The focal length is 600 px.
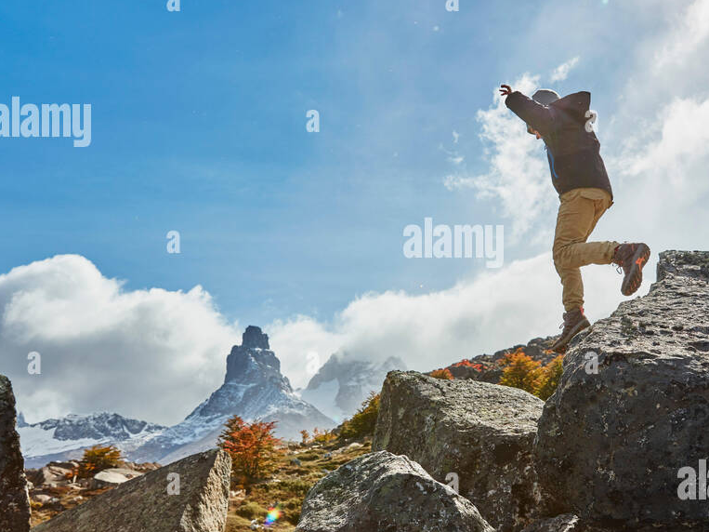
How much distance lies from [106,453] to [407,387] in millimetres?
9174

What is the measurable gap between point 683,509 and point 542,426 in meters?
1.32

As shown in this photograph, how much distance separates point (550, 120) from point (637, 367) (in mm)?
6155

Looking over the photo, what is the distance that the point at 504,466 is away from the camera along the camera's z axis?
6566 millimetres

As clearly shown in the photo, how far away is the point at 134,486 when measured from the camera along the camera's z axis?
841cm

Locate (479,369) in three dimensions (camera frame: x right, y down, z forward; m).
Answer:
(4.82, 3.94, 22.31)

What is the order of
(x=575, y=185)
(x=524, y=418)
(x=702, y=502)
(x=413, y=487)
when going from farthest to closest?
(x=575, y=185)
(x=524, y=418)
(x=413, y=487)
(x=702, y=502)

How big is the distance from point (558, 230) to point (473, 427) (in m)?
4.06

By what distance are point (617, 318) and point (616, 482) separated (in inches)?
67.7

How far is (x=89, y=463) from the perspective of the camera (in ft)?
47.7

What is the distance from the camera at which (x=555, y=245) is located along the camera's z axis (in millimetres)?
9602

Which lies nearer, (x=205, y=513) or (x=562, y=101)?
(x=205, y=513)

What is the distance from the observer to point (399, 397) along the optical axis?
8.58 metres

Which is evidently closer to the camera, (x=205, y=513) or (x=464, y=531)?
(x=464, y=531)

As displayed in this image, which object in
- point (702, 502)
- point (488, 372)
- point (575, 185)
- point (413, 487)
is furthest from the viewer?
point (488, 372)

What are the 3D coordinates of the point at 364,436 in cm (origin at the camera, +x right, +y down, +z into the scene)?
(38, 492, 1741)

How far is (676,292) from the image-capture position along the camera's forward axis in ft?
19.8

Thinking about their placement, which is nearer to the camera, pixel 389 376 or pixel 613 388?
pixel 613 388

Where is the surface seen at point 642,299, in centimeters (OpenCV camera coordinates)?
(304, 36, 595)

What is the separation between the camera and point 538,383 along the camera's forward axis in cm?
1387

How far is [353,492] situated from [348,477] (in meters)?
0.30

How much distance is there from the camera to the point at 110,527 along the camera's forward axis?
7.81 metres

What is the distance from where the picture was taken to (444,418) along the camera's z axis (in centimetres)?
735
